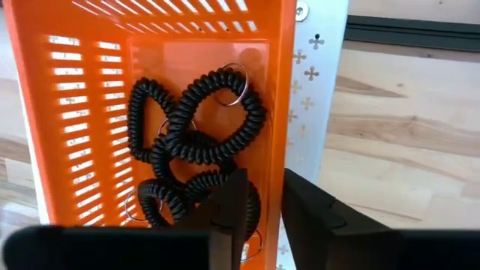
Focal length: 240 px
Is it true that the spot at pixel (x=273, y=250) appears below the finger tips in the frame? Yes
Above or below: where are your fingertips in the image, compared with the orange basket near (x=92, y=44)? Below
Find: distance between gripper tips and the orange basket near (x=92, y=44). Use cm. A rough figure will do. Approximately 13 centimeters
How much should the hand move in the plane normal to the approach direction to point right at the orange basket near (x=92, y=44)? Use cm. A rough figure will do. 10 centimeters left, 6 centimeters up
